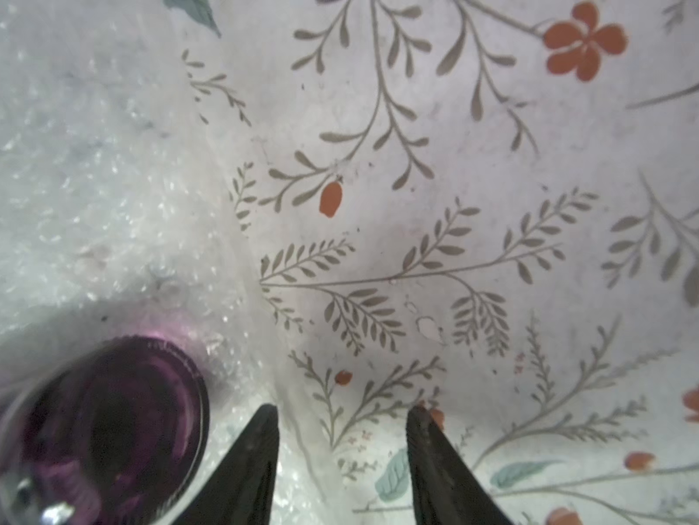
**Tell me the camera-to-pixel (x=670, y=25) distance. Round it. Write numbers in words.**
eight centimetres

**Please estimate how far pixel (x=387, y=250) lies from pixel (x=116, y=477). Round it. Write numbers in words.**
ten centimetres

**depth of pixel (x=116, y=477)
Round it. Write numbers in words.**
eight centimetres

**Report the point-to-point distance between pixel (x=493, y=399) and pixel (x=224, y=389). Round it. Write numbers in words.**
ten centimetres

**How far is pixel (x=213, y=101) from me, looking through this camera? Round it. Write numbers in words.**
ten centimetres

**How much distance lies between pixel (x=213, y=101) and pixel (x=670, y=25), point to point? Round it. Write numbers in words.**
thirteen centimetres

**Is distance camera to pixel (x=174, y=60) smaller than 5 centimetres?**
no

